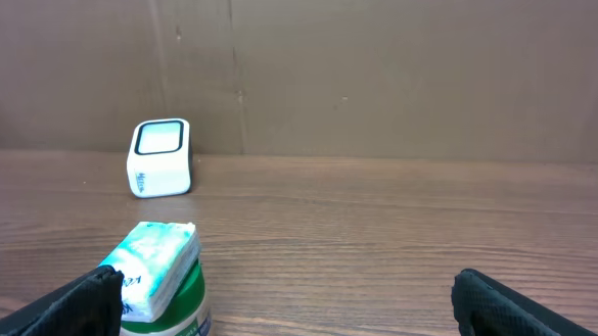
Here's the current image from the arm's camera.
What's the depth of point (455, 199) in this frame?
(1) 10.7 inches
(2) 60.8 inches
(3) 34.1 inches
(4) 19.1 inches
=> (4) 19.1 inches
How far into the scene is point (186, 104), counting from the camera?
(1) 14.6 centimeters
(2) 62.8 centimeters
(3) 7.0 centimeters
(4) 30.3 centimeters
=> (2) 62.8 centimeters
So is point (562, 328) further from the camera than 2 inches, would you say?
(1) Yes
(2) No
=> (1) Yes
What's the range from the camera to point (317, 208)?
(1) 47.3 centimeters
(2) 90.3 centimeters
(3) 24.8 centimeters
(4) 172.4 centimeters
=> (1) 47.3 centimeters
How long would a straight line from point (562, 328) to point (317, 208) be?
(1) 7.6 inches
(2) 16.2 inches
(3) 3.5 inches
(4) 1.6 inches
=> (2) 16.2 inches
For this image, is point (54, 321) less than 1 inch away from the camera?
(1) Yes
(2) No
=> (2) No
